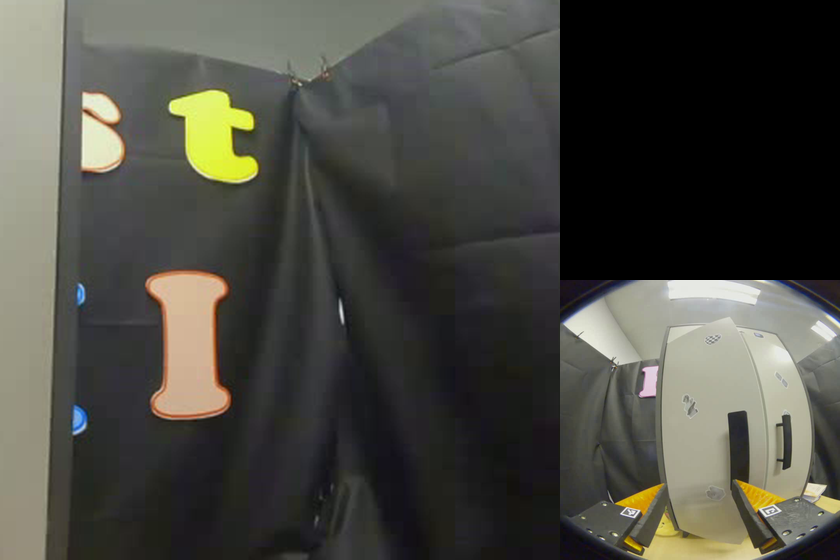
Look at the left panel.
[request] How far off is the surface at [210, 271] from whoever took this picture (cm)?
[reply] 101.6 cm.
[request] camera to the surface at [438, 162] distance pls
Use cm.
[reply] 86.4 cm.
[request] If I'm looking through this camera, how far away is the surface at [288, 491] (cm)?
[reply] 98.3 cm.
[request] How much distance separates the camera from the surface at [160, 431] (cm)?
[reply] 90.1 cm.
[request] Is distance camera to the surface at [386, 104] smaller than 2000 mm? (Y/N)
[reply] Y.
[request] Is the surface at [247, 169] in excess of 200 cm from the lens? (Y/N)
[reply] N.
